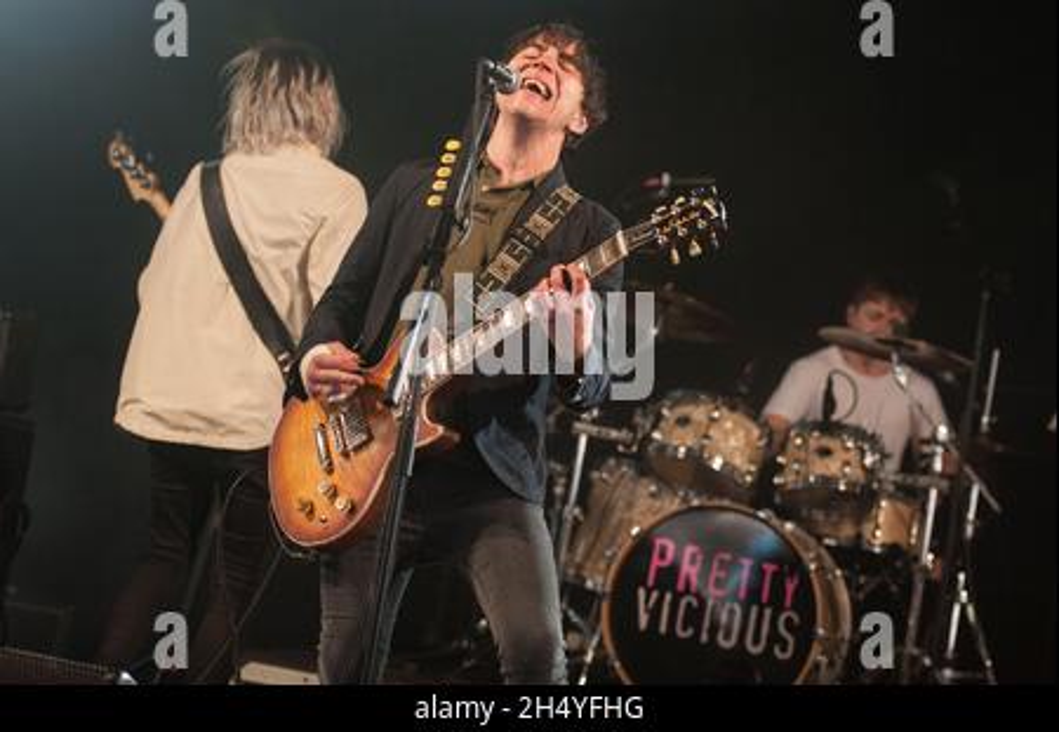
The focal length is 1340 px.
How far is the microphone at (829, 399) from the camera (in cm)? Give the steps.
Edge pixels: (831, 372), (827, 421)
Actual size parallel to the image plane ~ 20.9 cm
Size in the image = sqrt((831 - 827)**2 + (421 - 372)**2) = 49 px
Depth = focal length * actual size / size in the image = 1340 * 20.9 / 49 = 571.6 cm
